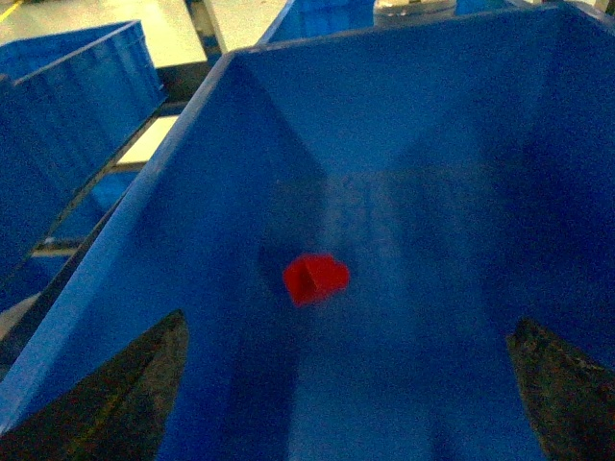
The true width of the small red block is 6.1 cm.
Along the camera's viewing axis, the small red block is 36.6 cm out.
